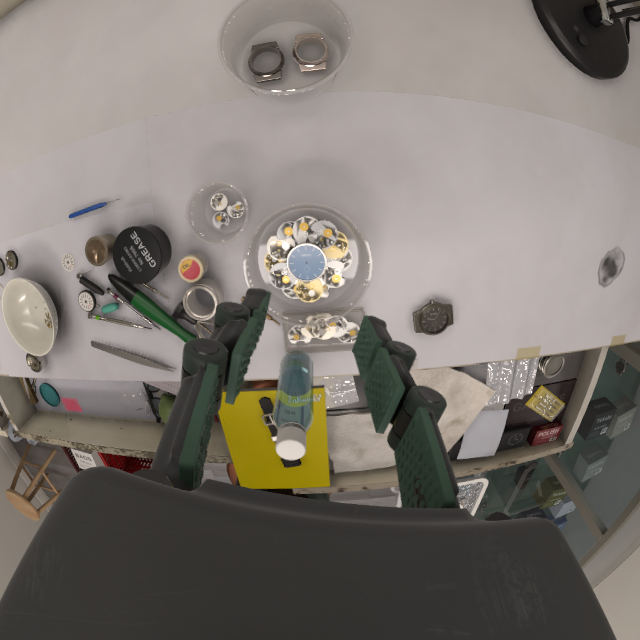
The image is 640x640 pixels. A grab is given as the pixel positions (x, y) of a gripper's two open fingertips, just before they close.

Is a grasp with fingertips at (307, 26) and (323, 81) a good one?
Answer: Yes

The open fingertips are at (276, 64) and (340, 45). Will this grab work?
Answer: No

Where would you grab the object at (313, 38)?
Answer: [[309, 18], [314, 92]]

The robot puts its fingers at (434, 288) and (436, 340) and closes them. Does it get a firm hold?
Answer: Yes

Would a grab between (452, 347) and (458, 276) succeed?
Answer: No

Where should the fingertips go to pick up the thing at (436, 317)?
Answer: [[408, 292], [452, 341]]

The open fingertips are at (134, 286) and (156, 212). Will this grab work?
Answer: Yes

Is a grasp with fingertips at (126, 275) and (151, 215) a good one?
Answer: Yes

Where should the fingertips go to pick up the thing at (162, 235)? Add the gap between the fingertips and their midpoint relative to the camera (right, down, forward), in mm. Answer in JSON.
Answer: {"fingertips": [[133, 215], [160, 285]], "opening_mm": 81, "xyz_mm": [-180, -72, 306]}

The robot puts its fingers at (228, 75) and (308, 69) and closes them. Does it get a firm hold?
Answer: No

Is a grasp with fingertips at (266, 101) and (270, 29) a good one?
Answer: Yes

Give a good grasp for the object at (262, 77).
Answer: [[261, 31], [274, 98]]

